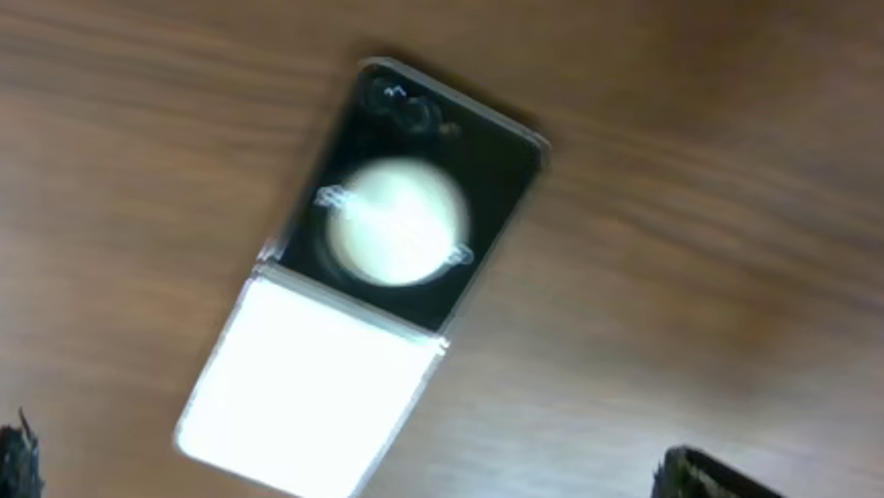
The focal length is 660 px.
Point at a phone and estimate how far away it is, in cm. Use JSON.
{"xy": [332, 342], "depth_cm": 24.6}
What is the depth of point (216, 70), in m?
0.211
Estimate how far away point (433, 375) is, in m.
0.255
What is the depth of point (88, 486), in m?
0.263
